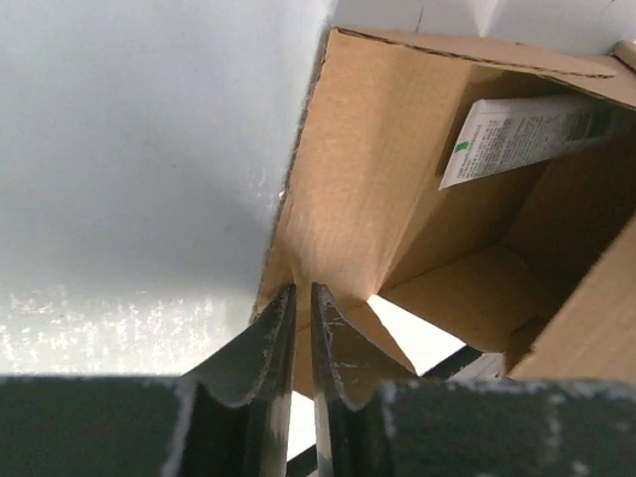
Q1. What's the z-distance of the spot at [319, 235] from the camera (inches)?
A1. 5.6 inches.

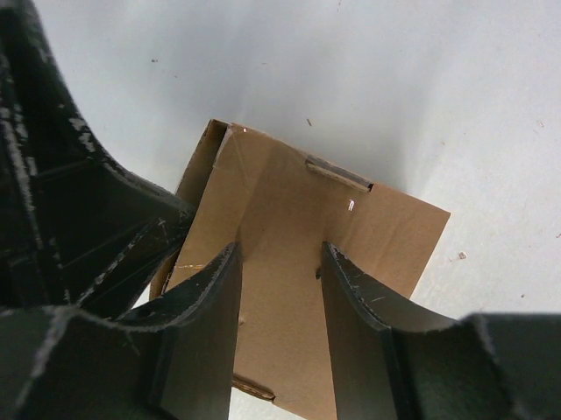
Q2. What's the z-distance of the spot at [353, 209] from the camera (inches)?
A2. 5.4 inches.

